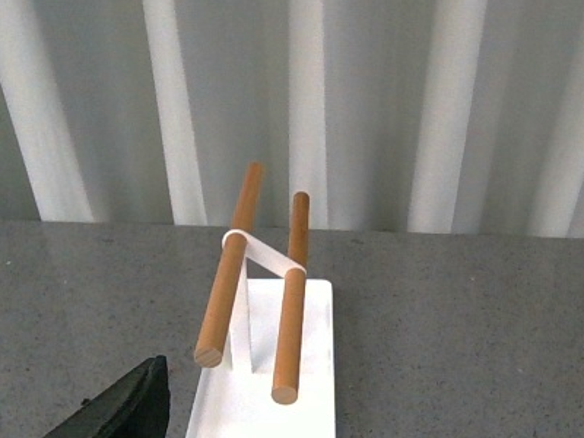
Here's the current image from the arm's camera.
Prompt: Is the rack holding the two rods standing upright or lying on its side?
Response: The rack is standing upright.

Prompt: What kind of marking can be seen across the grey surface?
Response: The grey surface is covered in small, scattered speckles.

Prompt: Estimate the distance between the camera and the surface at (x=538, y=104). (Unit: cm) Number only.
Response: 63.3

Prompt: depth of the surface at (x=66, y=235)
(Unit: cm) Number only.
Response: 69.9

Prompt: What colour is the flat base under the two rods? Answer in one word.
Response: White

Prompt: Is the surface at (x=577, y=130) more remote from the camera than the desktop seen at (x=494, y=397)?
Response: yes

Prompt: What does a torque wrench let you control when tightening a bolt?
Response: It lets you control how much turning force is applied to the bolt.

